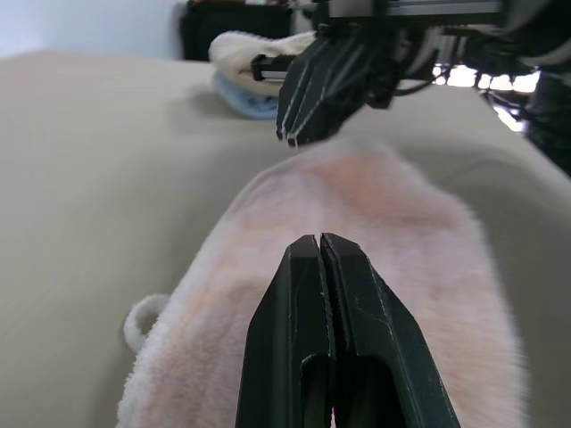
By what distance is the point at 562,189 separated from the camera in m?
0.299

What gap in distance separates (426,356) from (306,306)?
0.022 meters

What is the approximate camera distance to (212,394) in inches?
3.82

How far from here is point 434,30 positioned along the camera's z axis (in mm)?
158

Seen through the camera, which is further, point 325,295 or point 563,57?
point 563,57

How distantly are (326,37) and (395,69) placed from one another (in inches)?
1.55

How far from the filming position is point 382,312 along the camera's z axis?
0.213ft

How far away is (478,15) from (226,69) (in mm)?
296

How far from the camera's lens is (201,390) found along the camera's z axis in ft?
0.324

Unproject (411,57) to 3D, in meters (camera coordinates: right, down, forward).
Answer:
(0.060, -0.077, 0.168)

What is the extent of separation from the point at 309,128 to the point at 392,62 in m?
0.069

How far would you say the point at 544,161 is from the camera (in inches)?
13.73

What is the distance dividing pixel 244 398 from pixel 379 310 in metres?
0.028

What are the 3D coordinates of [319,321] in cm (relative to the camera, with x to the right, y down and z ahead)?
(0.6, 1.9, 6.3)

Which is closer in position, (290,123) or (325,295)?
(325,295)

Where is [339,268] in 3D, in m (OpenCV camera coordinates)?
(0.011, 0.011, 0.074)

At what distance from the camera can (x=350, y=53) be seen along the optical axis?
0.459 feet

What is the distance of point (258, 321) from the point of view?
66 mm

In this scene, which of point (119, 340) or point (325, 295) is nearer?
point (325, 295)

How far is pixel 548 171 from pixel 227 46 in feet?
1.205

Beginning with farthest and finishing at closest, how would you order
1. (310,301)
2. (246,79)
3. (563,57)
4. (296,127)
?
(246,79)
(563,57)
(296,127)
(310,301)

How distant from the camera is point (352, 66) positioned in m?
0.137

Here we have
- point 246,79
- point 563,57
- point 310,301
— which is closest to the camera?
point 310,301
